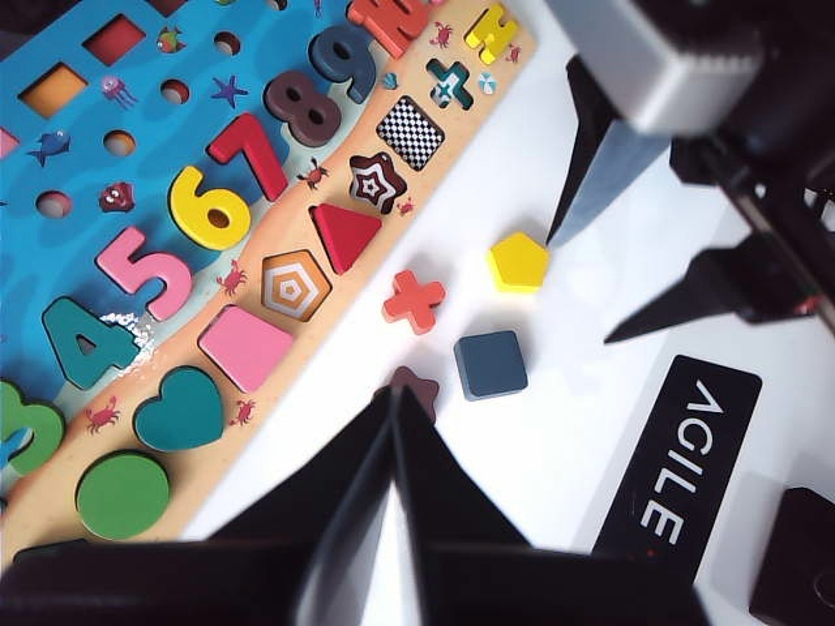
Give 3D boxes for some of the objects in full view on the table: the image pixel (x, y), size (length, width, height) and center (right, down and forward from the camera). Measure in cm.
brown star block: [376, 181], [3.5, 3.3, 1.8], [-2.6, -7.6, 35.4] cm

